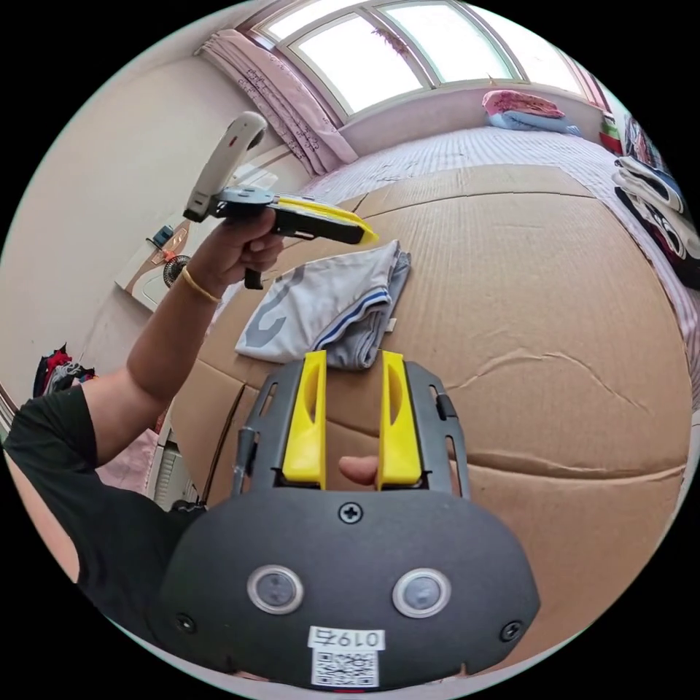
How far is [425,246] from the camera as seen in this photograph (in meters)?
0.330

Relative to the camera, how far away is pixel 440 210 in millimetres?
374

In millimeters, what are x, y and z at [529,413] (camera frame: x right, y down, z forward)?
(164, 52, 142)

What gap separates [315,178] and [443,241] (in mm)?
2594

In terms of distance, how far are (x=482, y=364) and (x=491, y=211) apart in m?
0.349

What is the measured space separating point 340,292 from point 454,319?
182 mm

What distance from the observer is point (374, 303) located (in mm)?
266

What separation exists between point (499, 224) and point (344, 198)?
3.039 feet

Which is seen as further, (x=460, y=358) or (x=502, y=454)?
(x=460, y=358)

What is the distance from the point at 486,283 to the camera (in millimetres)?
230

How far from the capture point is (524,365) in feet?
0.533

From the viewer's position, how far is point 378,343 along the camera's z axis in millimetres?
262

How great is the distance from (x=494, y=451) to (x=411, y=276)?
26.9cm

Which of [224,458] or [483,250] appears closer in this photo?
[483,250]

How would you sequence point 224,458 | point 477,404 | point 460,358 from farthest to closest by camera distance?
1. point 224,458
2. point 460,358
3. point 477,404

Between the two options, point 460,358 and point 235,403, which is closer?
point 460,358

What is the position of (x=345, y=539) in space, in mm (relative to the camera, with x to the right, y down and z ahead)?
(-1, 44, 38)

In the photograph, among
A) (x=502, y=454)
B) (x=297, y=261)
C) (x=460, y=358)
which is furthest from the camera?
(x=297, y=261)

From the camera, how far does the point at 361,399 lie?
243mm

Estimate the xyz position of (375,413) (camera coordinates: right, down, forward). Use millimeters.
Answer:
(28, 65, 225)

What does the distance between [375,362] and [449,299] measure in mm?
130

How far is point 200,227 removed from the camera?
3.770 ft

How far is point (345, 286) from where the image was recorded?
32.8cm
